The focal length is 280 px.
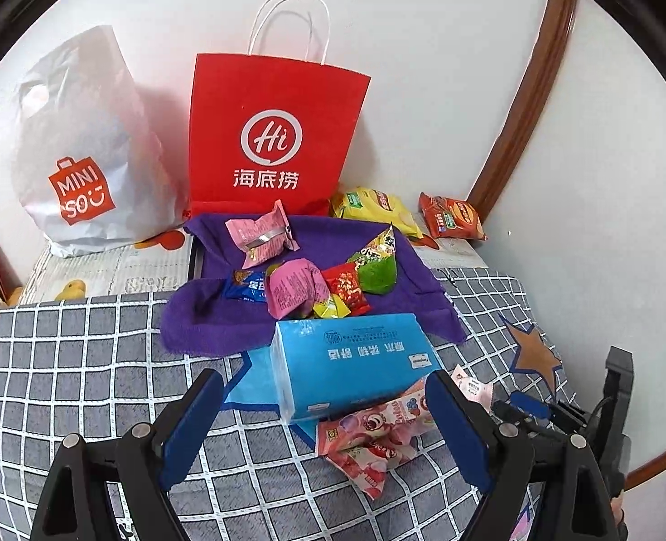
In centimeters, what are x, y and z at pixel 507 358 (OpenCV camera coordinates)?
(27.9, 13.2, 36.3)

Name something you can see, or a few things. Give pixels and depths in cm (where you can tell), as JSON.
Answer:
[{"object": "orange snack bag", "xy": [451, 217], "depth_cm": 60.6}, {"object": "purple cloth", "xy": [202, 317], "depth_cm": 27.3}, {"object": "blue tissue pack", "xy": [352, 358], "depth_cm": 23.5}, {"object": "white Miniso bag", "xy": [80, 154]}, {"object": "yellow chip bag", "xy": [374, 208], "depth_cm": 50.9}, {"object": "red paper bag", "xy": [275, 131], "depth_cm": 34.0}]

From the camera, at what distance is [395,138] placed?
526 millimetres

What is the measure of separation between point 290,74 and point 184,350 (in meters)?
0.346

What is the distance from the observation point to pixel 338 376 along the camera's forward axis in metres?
0.220

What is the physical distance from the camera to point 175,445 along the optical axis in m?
0.059

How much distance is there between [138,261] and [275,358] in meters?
0.245

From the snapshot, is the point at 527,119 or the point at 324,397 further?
the point at 527,119

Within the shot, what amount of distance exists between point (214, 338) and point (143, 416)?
0.108m

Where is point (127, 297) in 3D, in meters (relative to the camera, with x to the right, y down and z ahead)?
(-0.241, 0.027, 0.262)

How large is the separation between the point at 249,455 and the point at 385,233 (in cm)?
33.8

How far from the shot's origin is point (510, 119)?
53.0 cm

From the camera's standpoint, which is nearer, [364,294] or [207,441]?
[207,441]

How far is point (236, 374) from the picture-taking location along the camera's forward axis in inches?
9.86

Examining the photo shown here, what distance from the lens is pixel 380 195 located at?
549mm

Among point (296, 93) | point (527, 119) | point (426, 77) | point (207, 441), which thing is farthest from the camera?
point (527, 119)

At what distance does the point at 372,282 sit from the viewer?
36.2cm

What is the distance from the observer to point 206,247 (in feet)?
1.115
